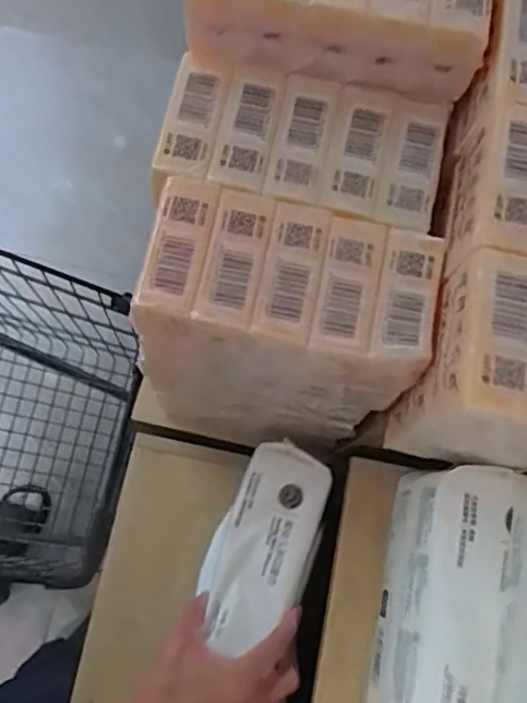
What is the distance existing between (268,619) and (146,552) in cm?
17.5

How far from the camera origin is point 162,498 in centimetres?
61.8

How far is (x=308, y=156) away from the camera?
0.382 m

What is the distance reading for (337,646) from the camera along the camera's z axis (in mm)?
469

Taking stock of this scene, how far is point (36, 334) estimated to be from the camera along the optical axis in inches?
36.69

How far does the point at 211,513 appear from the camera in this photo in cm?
62.4

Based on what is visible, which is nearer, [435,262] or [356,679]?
[435,262]

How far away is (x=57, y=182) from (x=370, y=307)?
1344mm

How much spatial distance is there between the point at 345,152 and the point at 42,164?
132.6 centimetres

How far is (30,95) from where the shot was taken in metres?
1.574

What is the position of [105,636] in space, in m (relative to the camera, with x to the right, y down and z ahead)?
(-0.152, 0.275, 0.578)

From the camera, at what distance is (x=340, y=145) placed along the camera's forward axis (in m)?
0.386

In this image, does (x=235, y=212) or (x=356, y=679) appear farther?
(x=356, y=679)

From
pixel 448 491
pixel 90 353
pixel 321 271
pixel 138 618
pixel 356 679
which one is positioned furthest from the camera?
pixel 90 353

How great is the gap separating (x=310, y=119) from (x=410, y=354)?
158 mm

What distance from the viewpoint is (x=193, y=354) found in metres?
0.412

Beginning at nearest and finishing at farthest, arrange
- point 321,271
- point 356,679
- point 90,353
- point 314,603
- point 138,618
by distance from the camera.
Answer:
point 321,271, point 356,679, point 314,603, point 138,618, point 90,353

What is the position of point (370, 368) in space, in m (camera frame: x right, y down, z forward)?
(0.062, 0.010, 0.367)

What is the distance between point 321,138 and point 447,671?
1.096 ft

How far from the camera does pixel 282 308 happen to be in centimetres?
35.6

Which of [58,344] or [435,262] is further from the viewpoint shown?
[58,344]

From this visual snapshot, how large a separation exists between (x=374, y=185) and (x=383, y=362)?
109mm

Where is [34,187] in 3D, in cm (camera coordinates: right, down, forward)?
(-55.4, -39.4, 149.8)
